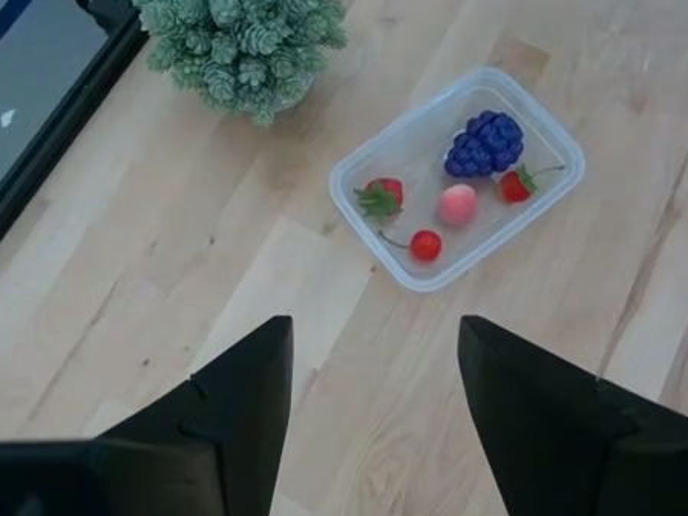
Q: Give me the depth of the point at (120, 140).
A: 44.8 centimeters.
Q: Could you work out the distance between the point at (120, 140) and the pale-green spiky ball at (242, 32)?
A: 18.4 centimeters.
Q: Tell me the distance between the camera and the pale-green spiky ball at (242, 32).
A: 33.3 centimeters.
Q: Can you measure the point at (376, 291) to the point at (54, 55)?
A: 154.6 centimeters.
